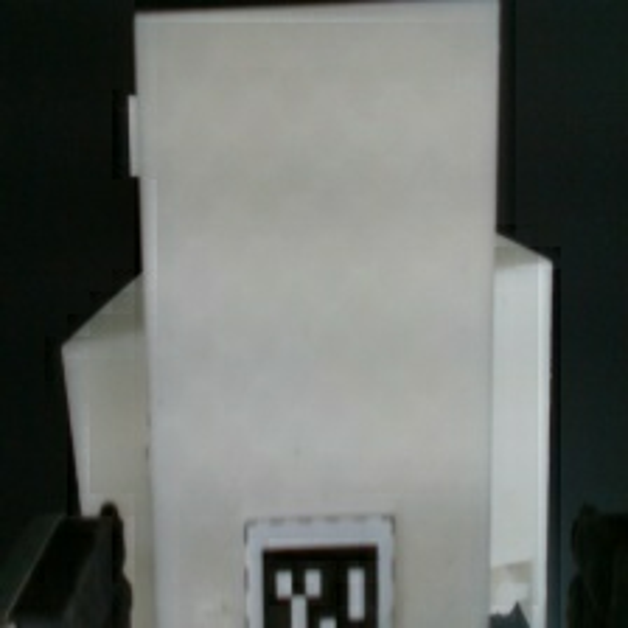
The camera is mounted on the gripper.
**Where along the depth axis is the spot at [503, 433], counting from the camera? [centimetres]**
Approximately 11.5 cm.

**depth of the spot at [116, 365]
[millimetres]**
109 mm.

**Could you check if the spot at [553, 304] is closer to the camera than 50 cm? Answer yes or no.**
yes

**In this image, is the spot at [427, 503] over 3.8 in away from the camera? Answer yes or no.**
no

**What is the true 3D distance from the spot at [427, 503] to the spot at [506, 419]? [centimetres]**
4.9 cm or so.

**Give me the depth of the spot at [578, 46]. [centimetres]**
Roughly 23.4 cm.

